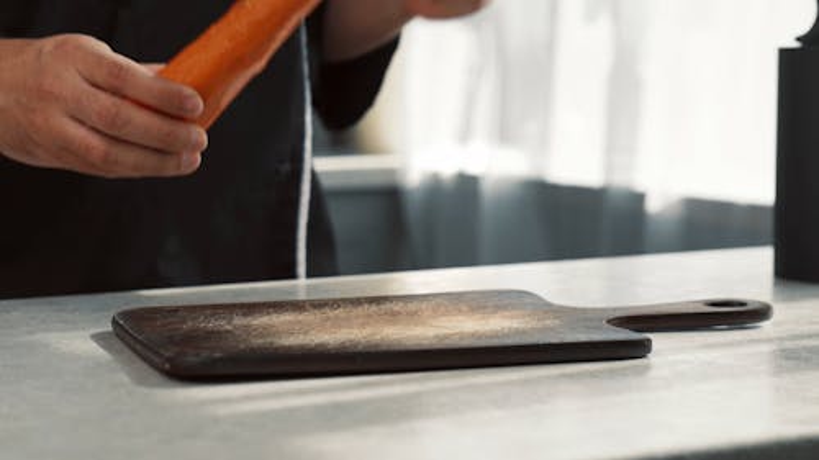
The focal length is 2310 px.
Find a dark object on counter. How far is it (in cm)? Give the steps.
Pixel: (402, 331)
Opposite edges: (126, 341), (770, 316)
Size in the image = sqrt((770 - 126)**2 + (341 - 316)**2) = 644 px
Actual size ~ 38.4 cm
Depth = focal length * actual size / size in the image = 2310 * 38.4 / 644 = 137.7 cm
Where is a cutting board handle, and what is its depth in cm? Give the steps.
Pixel: (692, 315)
Opposite edges: (606, 321), (772, 310)
Size in the image = sqrt((772 - 606)**2 + (321 - 310)**2) = 166 px
Actual size ~ 10.4 cm
Depth = focal length * actual size / size in the image = 2310 * 10.4 / 166 = 144.7 cm
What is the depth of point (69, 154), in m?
1.578
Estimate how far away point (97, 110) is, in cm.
153.0
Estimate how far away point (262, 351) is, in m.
1.320
